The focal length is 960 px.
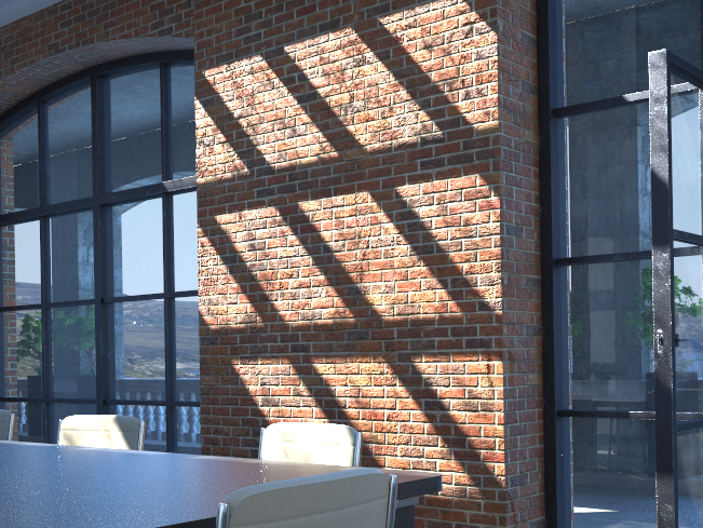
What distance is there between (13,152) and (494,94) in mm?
5619

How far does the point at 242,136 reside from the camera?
6333 mm

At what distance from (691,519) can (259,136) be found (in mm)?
3567

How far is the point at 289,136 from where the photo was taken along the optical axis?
604 centimetres

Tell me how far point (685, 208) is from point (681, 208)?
3 centimetres

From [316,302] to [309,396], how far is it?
1.88 feet

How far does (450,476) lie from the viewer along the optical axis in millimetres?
5052

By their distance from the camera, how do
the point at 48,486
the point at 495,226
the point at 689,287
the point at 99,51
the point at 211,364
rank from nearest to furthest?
1. the point at 48,486
2. the point at 689,287
3. the point at 495,226
4. the point at 211,364
5. the point at 99,51

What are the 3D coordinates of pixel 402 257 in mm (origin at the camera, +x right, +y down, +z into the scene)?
(285, -35, 5379)

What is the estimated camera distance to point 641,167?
4.95m

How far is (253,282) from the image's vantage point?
6187 mm

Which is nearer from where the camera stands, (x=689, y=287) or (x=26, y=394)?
(x=689, y=287)

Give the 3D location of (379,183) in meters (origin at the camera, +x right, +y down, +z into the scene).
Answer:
(0.16, -0.46, 5.53)

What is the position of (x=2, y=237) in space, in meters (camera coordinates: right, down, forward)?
(-3.22, -0.23, 9.22)

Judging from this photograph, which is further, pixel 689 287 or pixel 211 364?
pixel 211 364

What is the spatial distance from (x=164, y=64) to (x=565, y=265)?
3.90 metres

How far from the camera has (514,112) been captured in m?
5.13

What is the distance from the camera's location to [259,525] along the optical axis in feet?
6.44

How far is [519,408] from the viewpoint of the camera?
497 cm

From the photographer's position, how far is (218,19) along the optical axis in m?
6.55

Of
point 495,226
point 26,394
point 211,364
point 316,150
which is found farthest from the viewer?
point 26,394

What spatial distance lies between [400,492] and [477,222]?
2.50 m

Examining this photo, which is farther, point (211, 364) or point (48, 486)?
point (211, 364)
